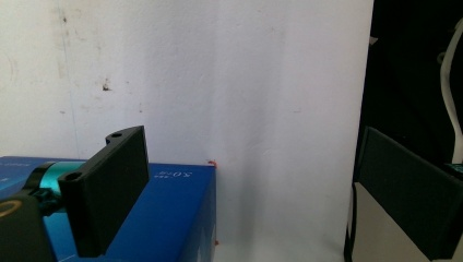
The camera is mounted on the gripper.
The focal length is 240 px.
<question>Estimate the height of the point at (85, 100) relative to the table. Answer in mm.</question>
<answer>approx. 0 mm</answer>
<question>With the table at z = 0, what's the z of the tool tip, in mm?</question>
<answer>approx. 130 mm</answer>
